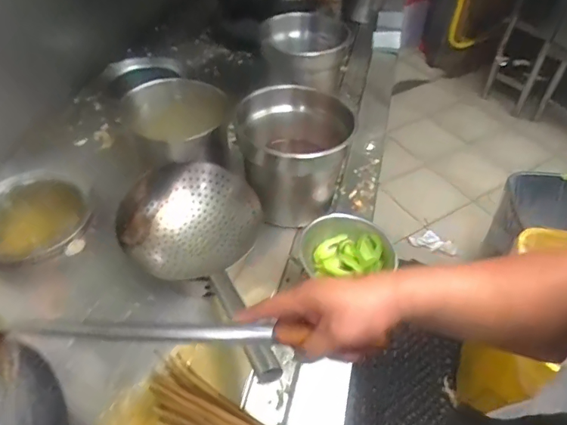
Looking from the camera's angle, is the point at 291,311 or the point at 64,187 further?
the point at 64,187

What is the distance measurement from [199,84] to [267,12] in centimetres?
59.4

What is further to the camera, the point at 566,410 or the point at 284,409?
the point at 284,409

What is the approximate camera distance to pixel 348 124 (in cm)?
96.0

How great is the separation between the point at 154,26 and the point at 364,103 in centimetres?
84.5

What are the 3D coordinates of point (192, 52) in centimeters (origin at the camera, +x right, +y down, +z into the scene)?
(-30.3, -53.2, 149.4)

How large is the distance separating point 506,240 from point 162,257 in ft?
4.261

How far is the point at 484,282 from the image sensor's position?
0.410 m

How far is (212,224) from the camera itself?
35.56 inches

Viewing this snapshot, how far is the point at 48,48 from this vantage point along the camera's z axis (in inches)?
63.48

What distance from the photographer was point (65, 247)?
87.2 cm

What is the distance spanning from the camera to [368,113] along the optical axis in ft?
4.148

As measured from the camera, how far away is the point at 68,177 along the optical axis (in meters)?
1.153

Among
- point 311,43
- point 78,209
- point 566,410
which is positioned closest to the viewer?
point 566,410

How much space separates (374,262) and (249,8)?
3.186 ft

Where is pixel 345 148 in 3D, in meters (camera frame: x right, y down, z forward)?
(0.115, -0.120, 0.841)

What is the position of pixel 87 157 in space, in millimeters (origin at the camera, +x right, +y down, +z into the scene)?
(-507, -142, 1160)

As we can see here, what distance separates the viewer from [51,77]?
1.146 m

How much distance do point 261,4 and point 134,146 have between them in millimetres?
724

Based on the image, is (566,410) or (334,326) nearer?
(566,410)

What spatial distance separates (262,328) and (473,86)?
2.505 meters

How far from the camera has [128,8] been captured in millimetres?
1560

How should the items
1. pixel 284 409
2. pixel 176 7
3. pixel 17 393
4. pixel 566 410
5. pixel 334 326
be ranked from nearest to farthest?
pixel 566 410, pixel 334 326, pixel 17 393, pixel 284 409, pixel 176 7
